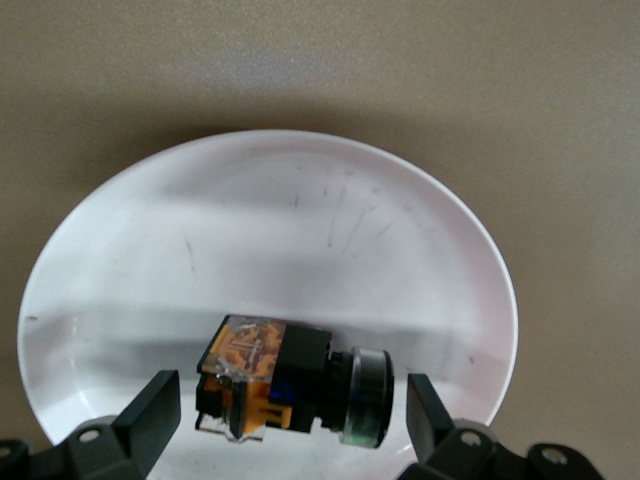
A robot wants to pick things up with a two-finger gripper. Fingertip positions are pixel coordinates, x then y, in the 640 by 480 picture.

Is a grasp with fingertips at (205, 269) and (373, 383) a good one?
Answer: No

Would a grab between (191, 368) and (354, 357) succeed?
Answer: No

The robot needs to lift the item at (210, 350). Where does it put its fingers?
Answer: [[186, 346], [397, 352]]

